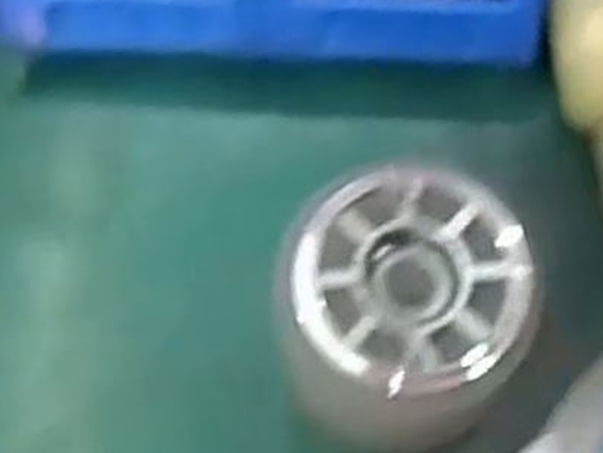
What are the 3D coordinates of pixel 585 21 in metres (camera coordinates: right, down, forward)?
(0.110, -0.079, 0.453)

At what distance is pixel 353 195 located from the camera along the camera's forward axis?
1.274 feet

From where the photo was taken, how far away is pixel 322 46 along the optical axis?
1.509 feet

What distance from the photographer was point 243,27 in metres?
0.46

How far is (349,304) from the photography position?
0.38m

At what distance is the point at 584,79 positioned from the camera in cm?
45.1

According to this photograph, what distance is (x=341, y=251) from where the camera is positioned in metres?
0.39

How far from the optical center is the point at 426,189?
1.270 ft

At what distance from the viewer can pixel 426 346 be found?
37.3 centimetres

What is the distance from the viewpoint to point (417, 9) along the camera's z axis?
0.45 metres
